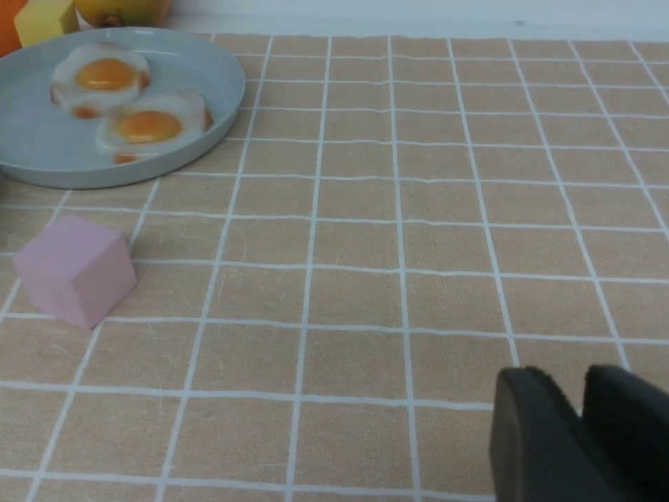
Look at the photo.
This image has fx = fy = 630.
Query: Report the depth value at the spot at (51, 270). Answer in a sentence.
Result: The distance between the lens and the spot at (51, 270) is 27.4 cm.
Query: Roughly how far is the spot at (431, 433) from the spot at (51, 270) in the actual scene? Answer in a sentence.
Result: Between the spot at (431, 433) and the spot at (51, 270), the distance is 17.7 cm.
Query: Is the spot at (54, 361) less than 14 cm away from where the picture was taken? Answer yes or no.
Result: no
